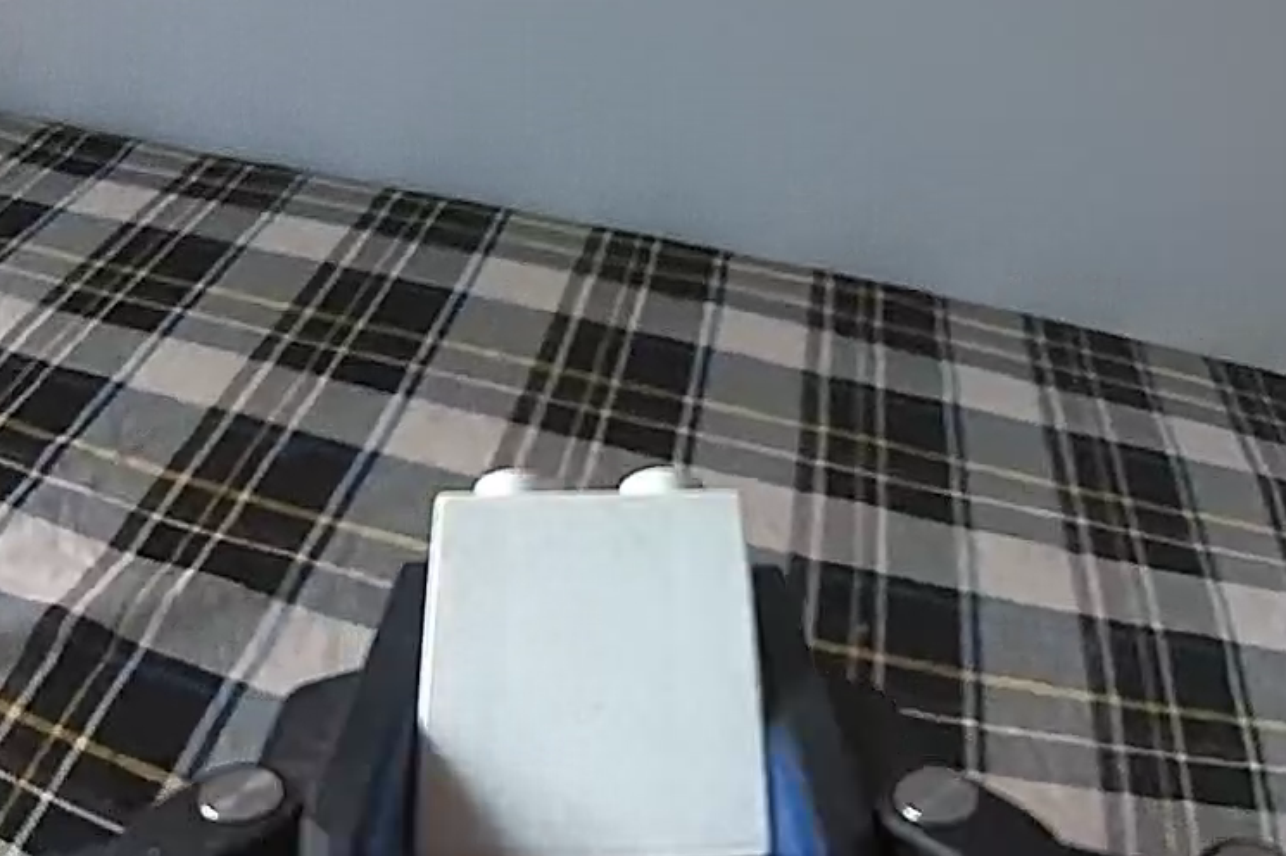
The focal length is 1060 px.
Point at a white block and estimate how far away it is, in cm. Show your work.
Pixel: (586, 651)
Endpoints: (420, 698), (758, 694)
Size in the image = sqrt((758 - 420)^2 + (698 - 694)^2) = 338 px
Real size: about 3.4 cm
Distance from the camera = focal length * real size / size in the image = 1060 * 3.4 / 338 = 10.7 cm
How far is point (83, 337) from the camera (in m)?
0.35
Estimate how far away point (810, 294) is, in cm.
43.1
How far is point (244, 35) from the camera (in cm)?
42.3
